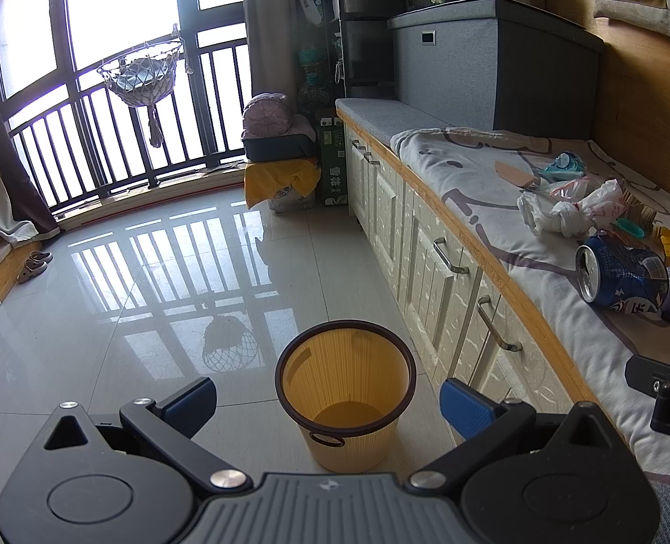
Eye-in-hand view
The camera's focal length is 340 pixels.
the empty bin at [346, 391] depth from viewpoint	76 centimeters
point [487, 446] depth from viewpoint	7 centimeters
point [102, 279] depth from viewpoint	132 centimeters
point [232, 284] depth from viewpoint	122 centimeters
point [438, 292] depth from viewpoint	64 centimeters
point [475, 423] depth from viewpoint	10 centimeters
